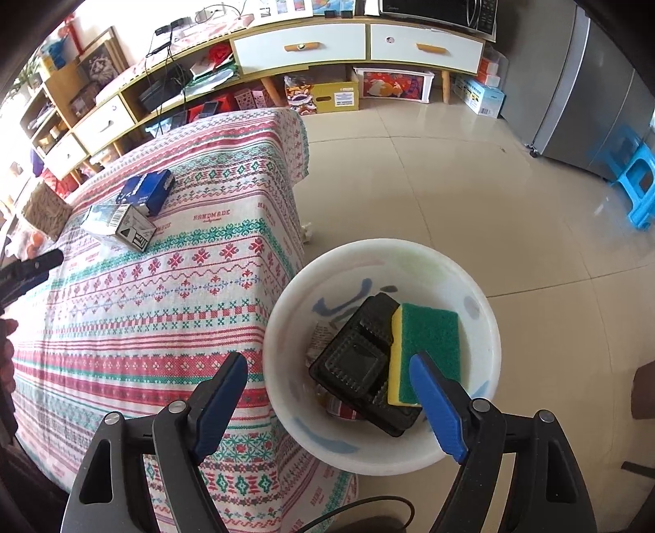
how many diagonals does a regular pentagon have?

a regular pentagon has five diagonals.

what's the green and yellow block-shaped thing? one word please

sponge

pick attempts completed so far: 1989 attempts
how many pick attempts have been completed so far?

1989 attempts

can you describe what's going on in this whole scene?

it's a room with a shiny beige tiled floor, a table covered in a patterned red, green and white cloth, and a round white bowl-like container with a few things in it. black gripper arms come in from the bottom, and there's a wooden unit with white drawers along the back. a big grey appliance and a blue plastic stool are off to the right.

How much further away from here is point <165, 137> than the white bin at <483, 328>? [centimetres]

13.8

